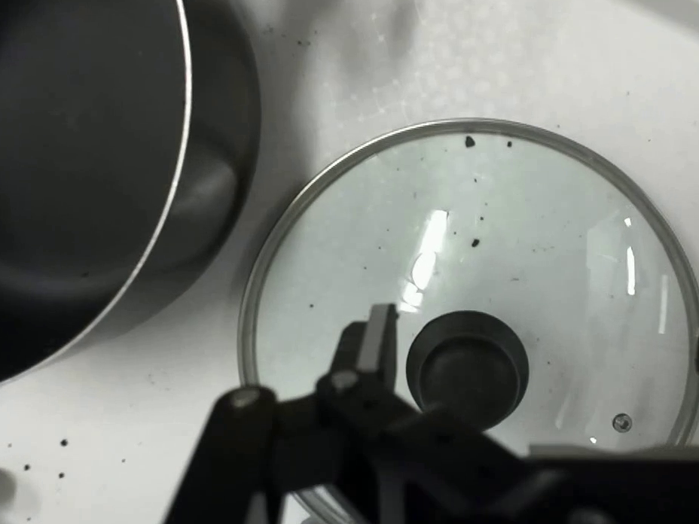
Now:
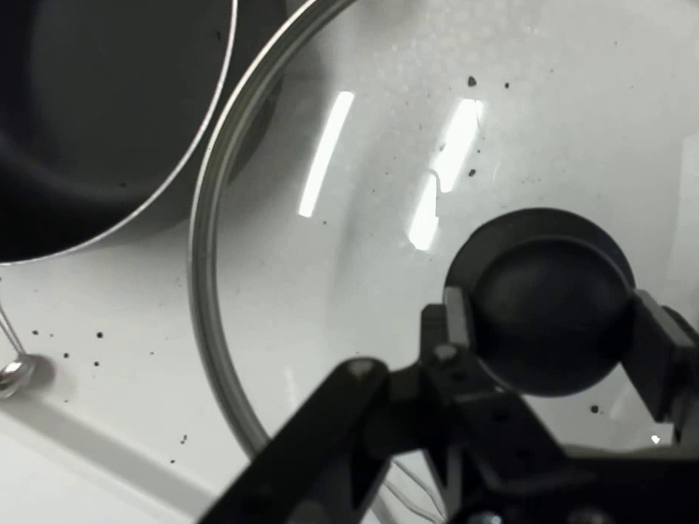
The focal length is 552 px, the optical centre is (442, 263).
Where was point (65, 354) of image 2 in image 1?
[26, 466]
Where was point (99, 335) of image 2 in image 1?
[63, 443]
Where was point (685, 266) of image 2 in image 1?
out of view
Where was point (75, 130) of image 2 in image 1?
[32, 215]
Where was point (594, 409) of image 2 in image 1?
hidden
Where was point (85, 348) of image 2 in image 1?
[49, 457]
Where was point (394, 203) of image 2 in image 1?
[392, 281]
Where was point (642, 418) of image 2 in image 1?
hidden
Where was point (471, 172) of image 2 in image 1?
[477, 243]
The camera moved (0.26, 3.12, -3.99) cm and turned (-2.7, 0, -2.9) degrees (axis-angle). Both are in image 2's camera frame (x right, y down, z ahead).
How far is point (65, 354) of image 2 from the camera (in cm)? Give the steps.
Same point in image 1: (26, 466)
Lens distortion: small
Corrected for the turn = (26, 466) rotated by (2.7, 0, 2.9) degrees = (23, 416)
Parallax in y = 416 - 354 = 62 px
Pixels from centre = 416 - 263 = 153 px
Depth = (focal length * move down - pixels from centre * move ahead) / parallax = (552 * 3.12 - 153 * (-3.99)) / 62 = (1722.24 - (-610.47)) / 62 = 2332.71 / 62 = 37.6 cm
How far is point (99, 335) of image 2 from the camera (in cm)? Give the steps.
Same point in image 1: (63, 443)
Lens distortion: small
Corrected for the turn = (63, 443) rotated by (2.7, 0, 2.9) degrees = (60, 396)
Parallax in y = 396 - 335 = 61 px
Pixels from centre = 396 - 263 = 133 px
Depth = (focal length * move down - pixels from centre * move ahead) / parallax = (552 * 3.12 - 133 * (-3.99)) / 61 = (1722.24 - (-530.67)) / 61 = 2252.91 / 61 = 36.9 cm
